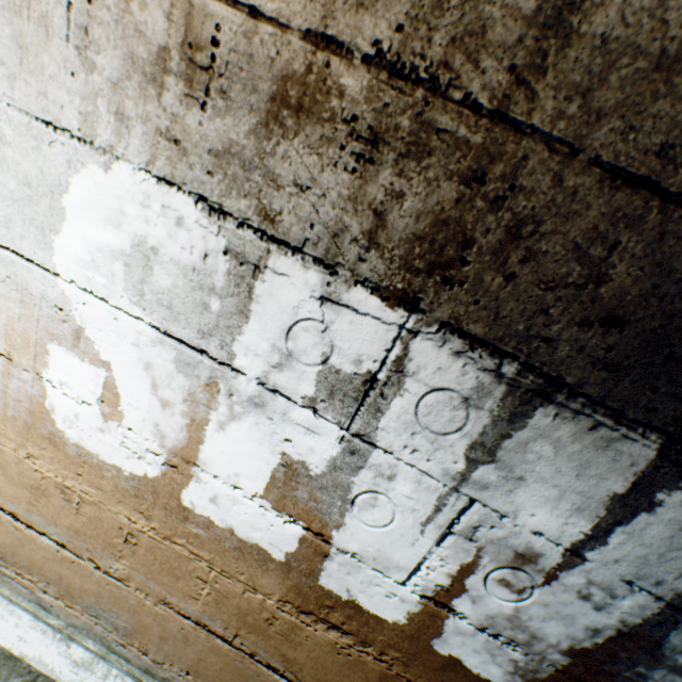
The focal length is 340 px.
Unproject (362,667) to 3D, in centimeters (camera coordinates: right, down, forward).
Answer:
(7, 100, 104)

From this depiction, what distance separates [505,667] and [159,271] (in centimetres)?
136

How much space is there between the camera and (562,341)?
0.64 m

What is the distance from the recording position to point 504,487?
2.49 ft

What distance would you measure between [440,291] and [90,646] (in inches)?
74.1

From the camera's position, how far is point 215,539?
1.02m

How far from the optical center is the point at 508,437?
72 centimetres

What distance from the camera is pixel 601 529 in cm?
74

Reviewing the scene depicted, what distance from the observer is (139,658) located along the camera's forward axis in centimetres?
132

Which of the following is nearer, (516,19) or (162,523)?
(516,19)

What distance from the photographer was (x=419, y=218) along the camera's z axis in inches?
25.0

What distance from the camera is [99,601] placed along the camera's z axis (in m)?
1.26

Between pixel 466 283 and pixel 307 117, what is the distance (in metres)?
0.42

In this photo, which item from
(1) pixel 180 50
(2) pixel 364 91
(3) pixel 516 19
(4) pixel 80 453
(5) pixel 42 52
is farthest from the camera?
(4) pixel 80 453

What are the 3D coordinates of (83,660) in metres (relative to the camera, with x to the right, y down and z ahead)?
(-1.01, 1.26, 1.34)

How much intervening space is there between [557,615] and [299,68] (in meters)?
1.31

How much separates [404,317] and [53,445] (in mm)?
1153

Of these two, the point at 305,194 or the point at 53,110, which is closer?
the point at 305,194

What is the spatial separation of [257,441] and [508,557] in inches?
26.3

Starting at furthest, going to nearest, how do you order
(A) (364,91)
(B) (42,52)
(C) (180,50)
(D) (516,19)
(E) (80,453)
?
(E) (80,453), (B) (42,52), (C) (180,50), (A) (364,91), (D) (516,19)

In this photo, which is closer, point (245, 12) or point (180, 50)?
point (245, 12)

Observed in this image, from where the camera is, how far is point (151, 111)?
0.69m

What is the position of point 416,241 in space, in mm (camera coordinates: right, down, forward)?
(143, -190, 649)
